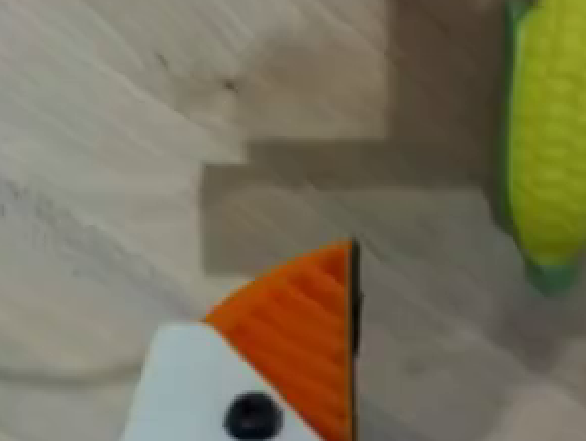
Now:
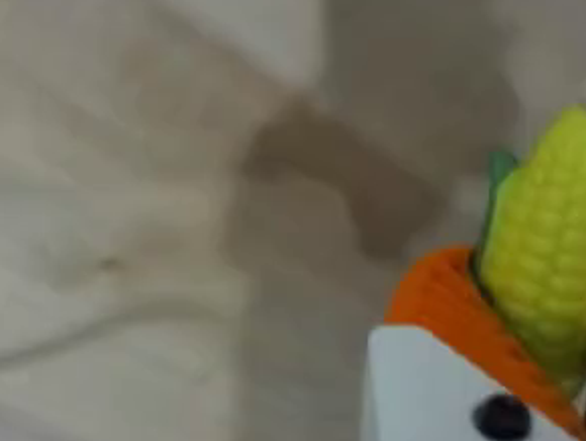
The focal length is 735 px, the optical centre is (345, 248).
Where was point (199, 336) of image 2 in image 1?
[311, 185]
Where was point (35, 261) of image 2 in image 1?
[156, 75]
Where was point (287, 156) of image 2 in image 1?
out of view
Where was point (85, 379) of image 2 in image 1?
[189, 222]
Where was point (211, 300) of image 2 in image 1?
[329, 142]
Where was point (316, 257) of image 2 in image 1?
[445, 103]
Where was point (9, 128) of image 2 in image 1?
out of view
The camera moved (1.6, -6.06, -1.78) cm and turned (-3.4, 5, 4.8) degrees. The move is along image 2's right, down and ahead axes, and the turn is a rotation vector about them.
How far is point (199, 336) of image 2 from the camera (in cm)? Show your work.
Same point in image 1: (311, 185)
Lens distortion: small
With the camera's turn undone = (311, 185) rotated by (3.4, -5, -4.8) degrees = (239, 146)
Parallax in y = 146 - 336 = -190 px
Pixels from centre = 146 - 248 = -102 px
Depth = (focal length · move down - pixels from centre · move ahead) / parallax = (735 · (-6.06) - (-102) · (-1.78)) / (-190) = (-4454.1 - 181.56) / (-190) = -4635.66 / (-190) = 24.4 cm
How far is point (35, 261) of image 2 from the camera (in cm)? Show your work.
Same point in image 1: (156, 75)
Lens distortion: small
With the camera's turn undone = (156, 75) rotated by (3.4, -5, -4.8) degrees = (66, 43)
Parallax in y = 43 - 261 = -218 px
Pixels from centre = 43 - 248 = -205 px
Depth = (focal length · move down - pixels from centre · move ahead) / parallax = (735 · (-6.06) - (-205) · (-1.78)) / (-218) = (-4454.1 - 364.9) / (-218) = -4819 / (-218) = 22.1 cm
